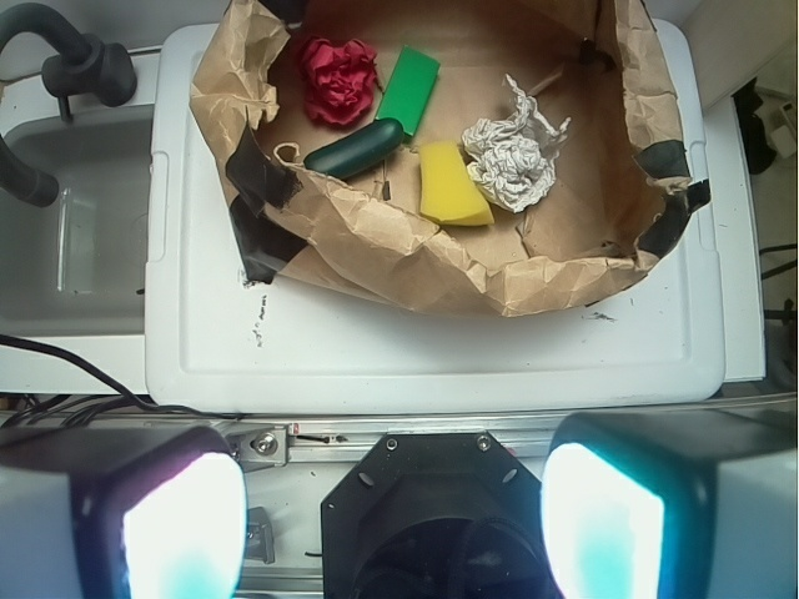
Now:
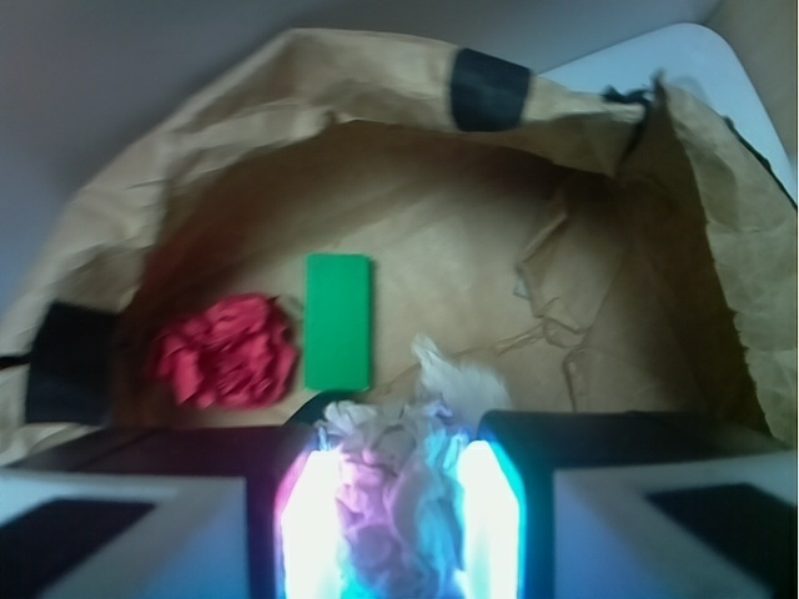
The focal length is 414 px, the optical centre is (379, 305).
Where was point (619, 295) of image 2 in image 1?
[574, 147]
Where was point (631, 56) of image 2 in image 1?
hidden
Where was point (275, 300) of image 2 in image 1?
[373, 67]
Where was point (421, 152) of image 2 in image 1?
[491, 21]
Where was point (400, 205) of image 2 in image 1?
[467, 47]
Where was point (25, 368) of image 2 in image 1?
out of view
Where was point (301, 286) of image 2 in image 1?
[391, 67]
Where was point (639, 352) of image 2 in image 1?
[575, 183]
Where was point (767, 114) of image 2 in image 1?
[694, 86]
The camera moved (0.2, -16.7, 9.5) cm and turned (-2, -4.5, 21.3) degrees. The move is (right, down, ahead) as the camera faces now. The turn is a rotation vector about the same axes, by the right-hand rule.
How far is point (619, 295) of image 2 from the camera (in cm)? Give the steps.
In image 1: (574, 147)
Lens distortion: small
With the camera's turn undone = (574, 147) rotated by (2, 4.5, -21.3) degrees = (540, 55)
Shift in y = 55 − 295 = -240 px
Pixels from centre = 55 − 305 = -250 px
Depth = (focal length × move down − pixels from centre × move ahead) / shift = (414 × (-16.7) − (-250) × 9.5) / (-240) = (-6913.8 − (-2375)) / (-240) = -4538.8 / (-240) = 18.9 cm
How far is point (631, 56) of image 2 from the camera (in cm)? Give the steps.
In image 1: hidden, so can't triangulate
Depth ≈ 17.6 cm
